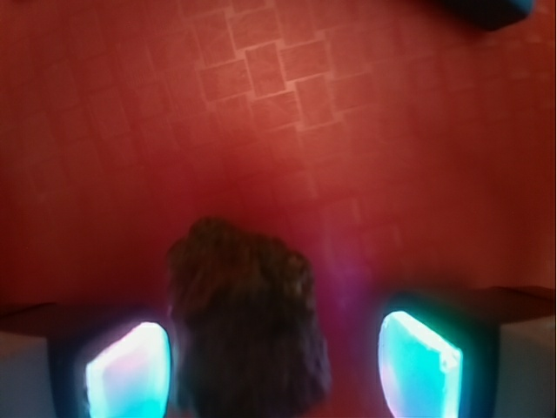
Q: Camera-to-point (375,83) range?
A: 6.6 cm
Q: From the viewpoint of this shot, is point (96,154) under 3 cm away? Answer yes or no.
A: No
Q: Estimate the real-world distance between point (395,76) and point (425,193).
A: 3.0 cm
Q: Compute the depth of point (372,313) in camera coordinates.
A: 7.4 cm
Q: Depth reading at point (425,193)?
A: 7.1 cm
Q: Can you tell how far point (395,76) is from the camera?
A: 6.6 cm
